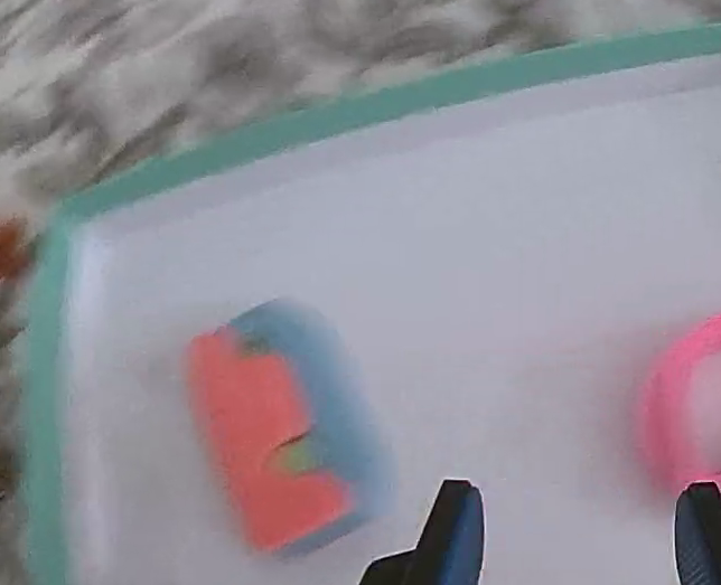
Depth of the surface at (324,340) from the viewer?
215 millimeters
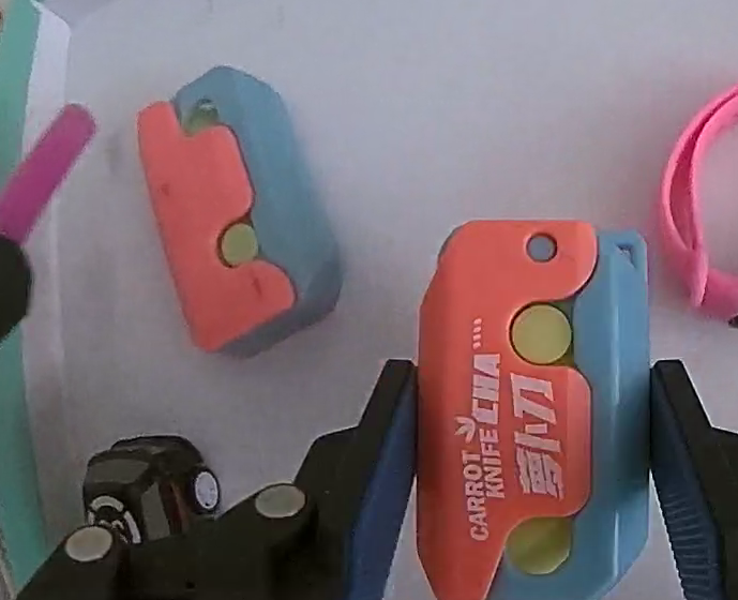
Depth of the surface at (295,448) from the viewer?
162 millimeters
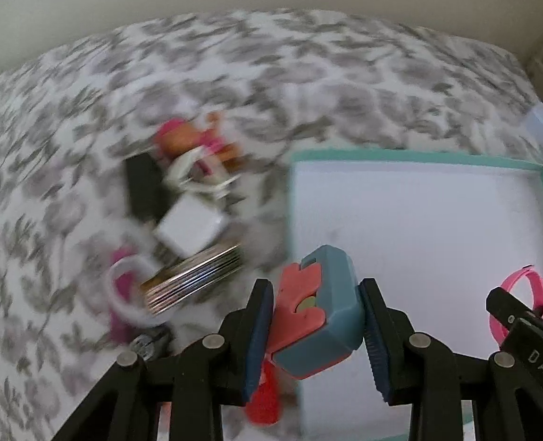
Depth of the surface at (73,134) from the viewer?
280 millimeters
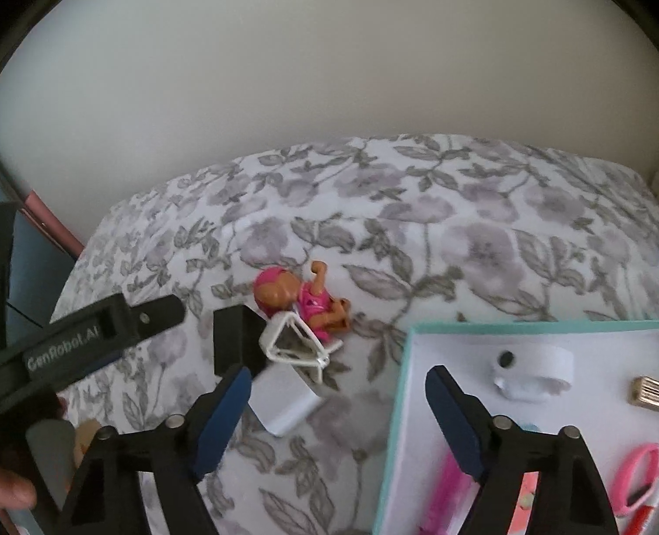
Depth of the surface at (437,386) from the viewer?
90 millimeters
